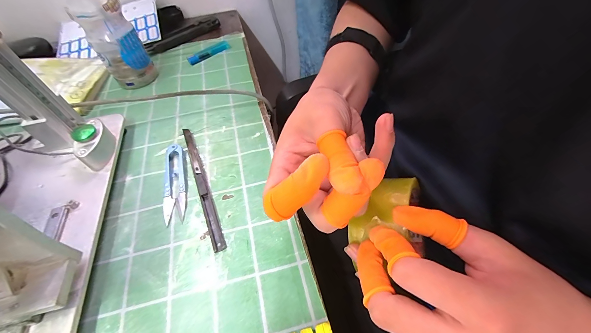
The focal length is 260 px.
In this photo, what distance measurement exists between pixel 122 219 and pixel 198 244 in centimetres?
9.3

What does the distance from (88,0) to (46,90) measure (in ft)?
0.408

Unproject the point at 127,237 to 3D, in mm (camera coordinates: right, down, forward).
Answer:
(-169, 71, 256)

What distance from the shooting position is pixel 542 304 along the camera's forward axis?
0.462 ft

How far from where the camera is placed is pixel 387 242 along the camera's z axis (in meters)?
0.182

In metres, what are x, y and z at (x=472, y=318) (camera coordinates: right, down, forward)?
(0.094, 0.081, 0.135)

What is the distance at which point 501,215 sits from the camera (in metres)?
0.193

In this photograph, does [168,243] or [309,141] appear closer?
[309,141]

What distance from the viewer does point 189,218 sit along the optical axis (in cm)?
26.4

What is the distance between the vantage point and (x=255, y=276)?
22.7 centimetres

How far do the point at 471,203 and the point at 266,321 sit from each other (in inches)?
7.72

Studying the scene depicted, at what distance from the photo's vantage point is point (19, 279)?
192mm

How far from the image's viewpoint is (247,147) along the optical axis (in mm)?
318

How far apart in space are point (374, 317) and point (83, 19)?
0.450 m

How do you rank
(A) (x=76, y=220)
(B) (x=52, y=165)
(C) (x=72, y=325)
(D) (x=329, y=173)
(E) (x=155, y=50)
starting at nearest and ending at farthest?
(D) (x=329, y=173) → (C) (x=72, y=325) → (A) (x=76, y=220) → (B) (x=52, y=165) → (E) (x=155, y=50)

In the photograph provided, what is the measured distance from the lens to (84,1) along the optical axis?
0.312 m

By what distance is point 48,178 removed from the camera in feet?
0.919

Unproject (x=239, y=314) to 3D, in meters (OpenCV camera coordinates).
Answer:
(-0.046, 0.122, 0.210)

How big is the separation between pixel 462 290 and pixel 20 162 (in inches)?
17.48

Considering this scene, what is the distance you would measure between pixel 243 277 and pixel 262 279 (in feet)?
0.057

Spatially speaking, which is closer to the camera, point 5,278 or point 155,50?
point 5,278

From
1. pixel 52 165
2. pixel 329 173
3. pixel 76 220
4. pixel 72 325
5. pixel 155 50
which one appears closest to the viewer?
pixel 329 173

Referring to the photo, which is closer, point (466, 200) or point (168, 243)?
point (466, 200)
